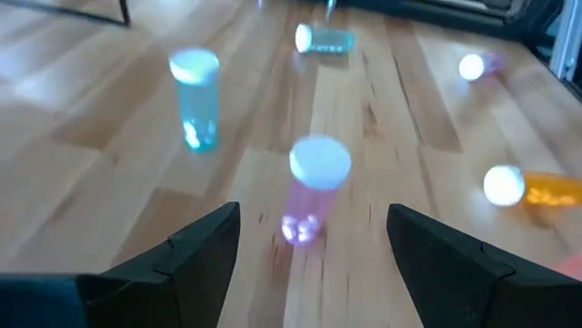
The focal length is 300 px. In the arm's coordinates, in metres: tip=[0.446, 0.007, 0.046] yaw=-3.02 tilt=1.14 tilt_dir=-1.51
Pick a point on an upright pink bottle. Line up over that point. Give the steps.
Upright pink bottle: at (314, 186)
Spot straight below the gripper: (296, 287)
Gap right in the image: about -0.001 m
Gap up in the image: about 0.017 m
Image right, in the arm's axes = (cos(yaw), sin(yaw)) = (cos(-3.02), sin(-3.02)) = (-0.993, -0.121)
Image up, in the arm's axes = (-sin(yaw), cos(yaw)) = (0.121, -0.993)
Move = gap right * image right + gap up * image up = -0.001 * (-0.993, -0.121) + 0.017 * (0.121, -0.993) = (0.003, -0.017) m
Goal = tip + move = (0.446, 0.007) + (0.003, -0.017) = (0.449, -0.010) m
Length of the move = sqrt(0.003^2 + (-0.017)^2) = 0.017 m
Lined up already (within 0.02 m)? 0.017 < 0.02, so yes
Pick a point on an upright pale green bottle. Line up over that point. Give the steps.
Upright pale green bottle: at (195, 98)
Spot straight below the gripper: (296, 287)
Gap right in the image: about -0.066 m
Gap up in the image: about 0.086 m
Image right, in the arm's axes = (cos(yaw), sin(yaw)) = (cos(-3.02), sin(-3.02)) = (-0.993, -0.121)
Image up, in the arm's axes = (-sin(yaw), cos(yaw)) = (0.121, -0.993)
Move = gap right * image right + gap up * image up = -0.066 * (-0.993, -0.121) + 0.086 * (0.121, -0.993) = (0.076, -0.077) m
Goal = tip + move = (0.446, 0.007) + (0.076, -0.077) = (0.522, -0.070) m
Length of the move = sqrt(0.076^2 + (-0.077)^2) = 0.108 m
Lined up already (within 0.02 m)? 0.108 >= 0.02, so no
